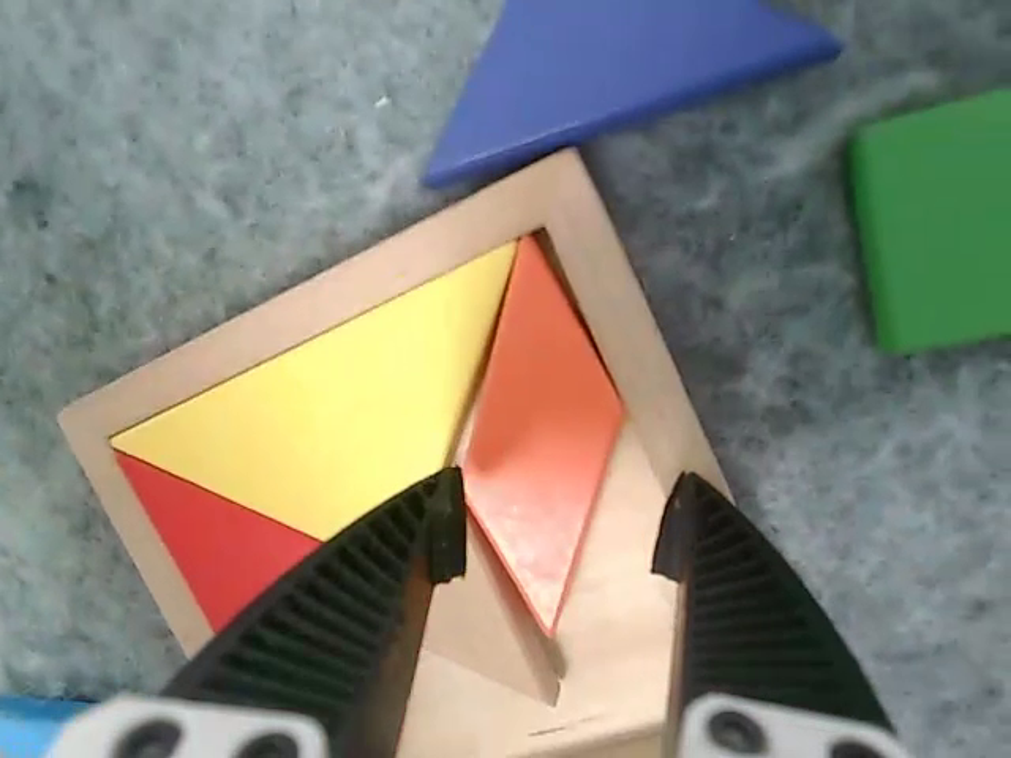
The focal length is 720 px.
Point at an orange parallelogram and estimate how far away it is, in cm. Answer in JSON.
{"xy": [545, 435], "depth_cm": 14.2}
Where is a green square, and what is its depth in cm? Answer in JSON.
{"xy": [942, 215], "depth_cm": 11.2}
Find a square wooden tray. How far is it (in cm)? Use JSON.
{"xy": [316, 289], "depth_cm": 14.5}
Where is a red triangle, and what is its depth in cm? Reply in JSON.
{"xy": [214, 547], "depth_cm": 16.2}
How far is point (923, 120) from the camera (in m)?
0.110
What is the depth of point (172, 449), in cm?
16.1
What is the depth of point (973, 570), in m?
0.130
